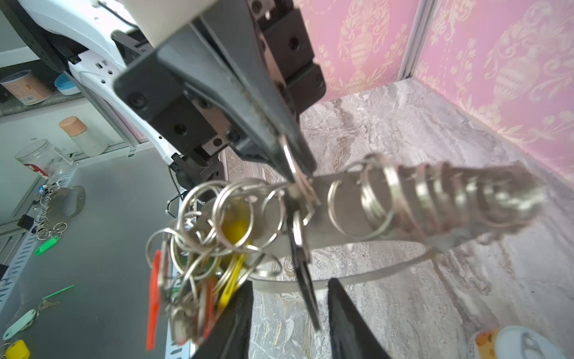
[request] Quick one: depth of the spot at (113, 34)? Answer in a sentence.
[reply] It's about 225 millimeters away.
[request] distance camera the spot at (178, 66)
Tell me briefly.
[reply] 81 millimeters or so.
[request] Compute the norm of the vector from the spot at (122, 191) to the spot at (407, 36). Tell me briefly.
[reply] Somewhere around 1014 millimeters.
[request] Depth check: is the spot at (122, 191) in front of the spot at (100, 81) from the camera's point of view?
[reply] No
[request] Checking: how far is the spot at (407, 36) from my camera right now? Tell me briefly.
[reply] Maybe 706 millimeters.
